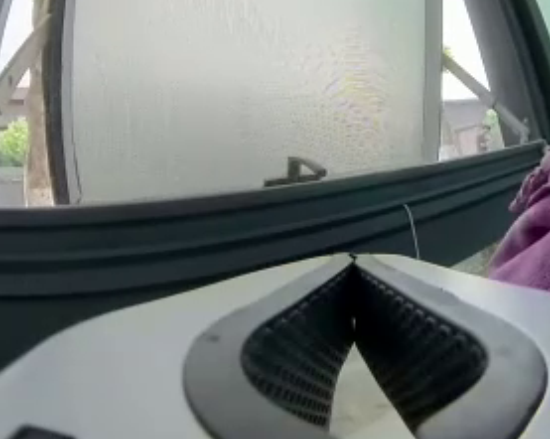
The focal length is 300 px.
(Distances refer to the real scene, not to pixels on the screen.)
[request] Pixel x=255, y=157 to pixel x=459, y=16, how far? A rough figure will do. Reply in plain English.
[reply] ~0.59 m
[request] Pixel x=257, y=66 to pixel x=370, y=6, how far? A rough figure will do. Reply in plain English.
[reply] ~0.29 m
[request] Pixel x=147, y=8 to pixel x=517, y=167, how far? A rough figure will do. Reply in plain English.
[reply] ~0.64 m
